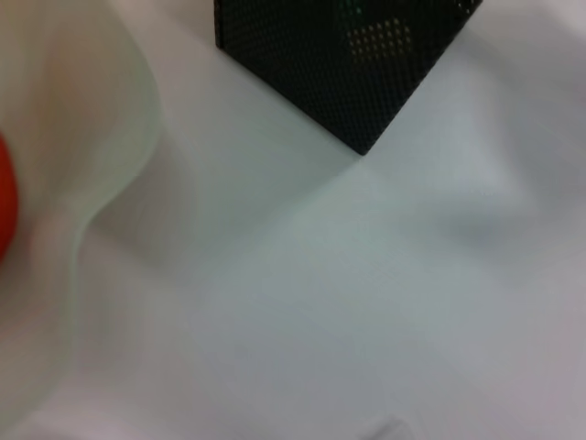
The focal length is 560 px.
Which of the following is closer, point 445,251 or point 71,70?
point 71,70

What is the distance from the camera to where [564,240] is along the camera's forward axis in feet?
0.70

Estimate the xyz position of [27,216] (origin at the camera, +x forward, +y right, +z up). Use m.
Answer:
(0.185, -0.085, 0.002)

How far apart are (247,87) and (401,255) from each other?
0.280 ft

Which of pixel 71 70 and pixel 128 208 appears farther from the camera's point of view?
pixel 128 208

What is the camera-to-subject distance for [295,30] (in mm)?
170

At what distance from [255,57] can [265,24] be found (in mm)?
23

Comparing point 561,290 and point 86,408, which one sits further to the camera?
point 561,290

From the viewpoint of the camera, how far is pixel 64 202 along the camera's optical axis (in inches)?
6.19

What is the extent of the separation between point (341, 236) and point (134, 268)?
0.07 m

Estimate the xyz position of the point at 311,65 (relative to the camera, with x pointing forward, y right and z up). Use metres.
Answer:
(0.181, 0.008, 0.051)

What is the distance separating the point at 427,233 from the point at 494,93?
0.07 m

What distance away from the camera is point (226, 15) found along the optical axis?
0.19 metres

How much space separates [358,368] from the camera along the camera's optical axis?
195 millimetres

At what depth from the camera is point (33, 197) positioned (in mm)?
187

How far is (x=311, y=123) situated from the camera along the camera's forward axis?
0.21 m

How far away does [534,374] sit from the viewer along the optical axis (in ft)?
0.66

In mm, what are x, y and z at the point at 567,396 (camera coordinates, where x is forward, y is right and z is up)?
(201, 100, -62)

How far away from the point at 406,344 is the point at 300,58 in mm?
105

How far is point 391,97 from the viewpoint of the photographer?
16.8cm
